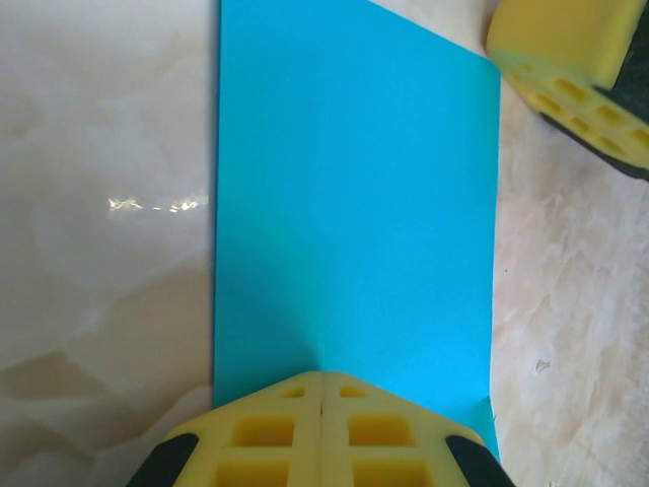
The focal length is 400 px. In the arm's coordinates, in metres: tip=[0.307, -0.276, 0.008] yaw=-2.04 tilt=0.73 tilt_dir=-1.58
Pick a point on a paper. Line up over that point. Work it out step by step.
Paper: pixel (355, 203)
Going straight down, the gripper lands at: (319, 391)
Error right in the picture ≈ 0.010 m
Error up in the picture ≈ 0.044 m
Picture right, in the arm's axes = (cos(yaw), sin(yaw)) = (cos(-2.04), sin(-2.04)) = (-0.452, -0.892)
Picture up, in the arm's axes = (-sin(yaw), cos(yaw)) = (0.892, -0.452)
Move = error right · picture right + error up · picture up = 0.010 · (-0.452, -0.892) + 0.044 · (0.892, -0.452) = (0.035, -0.029) m
New position = tip + move = (0.307, -0.276) + (0.035, -0.029) = (0.342, -0.305) m
Distance to move = √(0.035² + (-0.029)²) = 0.045 m
Lined up to begin with (within 0.02 m)? 0.045 ≥ 0.02, so no
